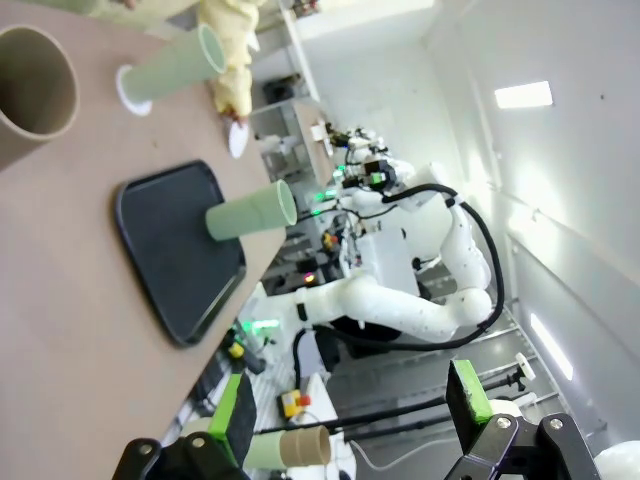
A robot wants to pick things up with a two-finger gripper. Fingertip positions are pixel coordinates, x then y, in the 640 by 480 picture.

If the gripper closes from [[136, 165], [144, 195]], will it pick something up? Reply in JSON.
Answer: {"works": true}

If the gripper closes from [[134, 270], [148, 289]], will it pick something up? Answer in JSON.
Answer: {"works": false, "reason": "too_narrow"}

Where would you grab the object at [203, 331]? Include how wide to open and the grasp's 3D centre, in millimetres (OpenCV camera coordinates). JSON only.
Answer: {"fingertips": [[132, 291], [147, 264]], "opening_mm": 56, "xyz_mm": [-242, 42, 453]}

